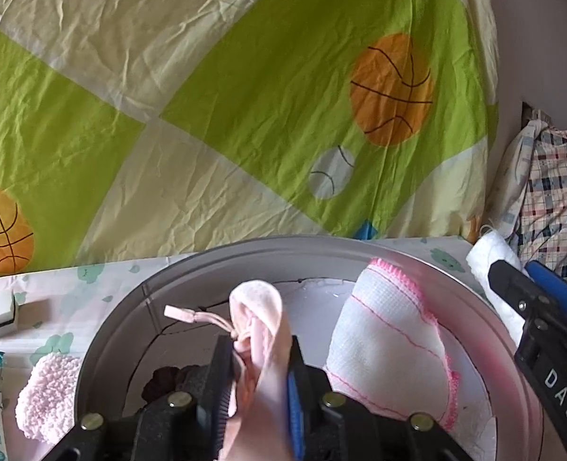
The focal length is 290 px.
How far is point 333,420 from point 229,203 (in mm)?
308

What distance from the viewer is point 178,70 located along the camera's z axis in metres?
0.249

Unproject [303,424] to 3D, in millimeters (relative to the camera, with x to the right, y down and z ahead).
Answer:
(7, 53, 67)

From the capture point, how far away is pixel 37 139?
0.708 feet

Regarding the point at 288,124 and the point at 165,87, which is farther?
the point at 288,124

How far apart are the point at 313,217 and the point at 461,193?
24.4 centimetres

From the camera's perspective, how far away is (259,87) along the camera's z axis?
30.0 cm

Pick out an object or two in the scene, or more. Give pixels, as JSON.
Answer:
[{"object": "round metal tray", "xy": [515, 364]}]

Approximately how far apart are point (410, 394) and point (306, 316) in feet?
0.398

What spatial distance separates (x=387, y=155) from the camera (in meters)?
0.370

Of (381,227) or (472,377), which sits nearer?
(472,377)

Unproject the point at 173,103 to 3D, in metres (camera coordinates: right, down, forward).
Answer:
(-0.110, -0.137, 0.268)

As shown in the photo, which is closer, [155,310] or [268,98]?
[155,310]

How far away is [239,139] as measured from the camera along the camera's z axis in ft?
1.055

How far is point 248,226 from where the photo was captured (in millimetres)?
369

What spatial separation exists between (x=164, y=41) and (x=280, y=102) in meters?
0.149

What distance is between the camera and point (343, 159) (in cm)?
35.7

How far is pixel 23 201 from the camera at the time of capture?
238mm
